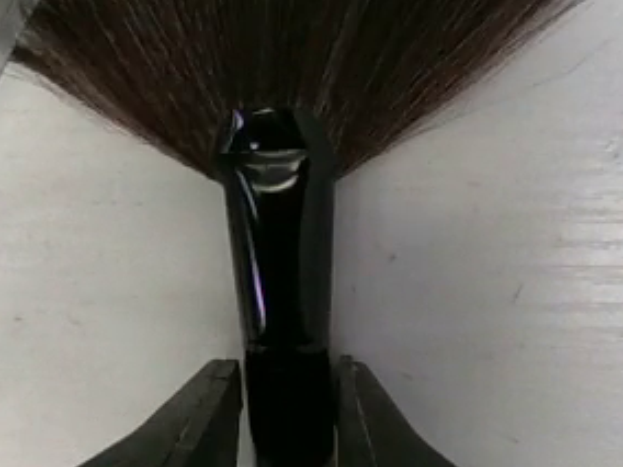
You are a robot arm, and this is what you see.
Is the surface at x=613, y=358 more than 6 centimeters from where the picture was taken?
Yes
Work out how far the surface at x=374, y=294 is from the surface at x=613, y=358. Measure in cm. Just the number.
4.0
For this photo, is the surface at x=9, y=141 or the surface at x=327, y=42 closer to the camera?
surface at x=327, y=42
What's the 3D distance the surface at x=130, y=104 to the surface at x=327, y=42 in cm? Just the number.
3.4
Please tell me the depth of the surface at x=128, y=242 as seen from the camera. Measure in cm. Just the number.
14.7
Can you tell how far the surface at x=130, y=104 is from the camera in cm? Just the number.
13.7
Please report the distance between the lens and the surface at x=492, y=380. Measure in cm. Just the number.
14.1
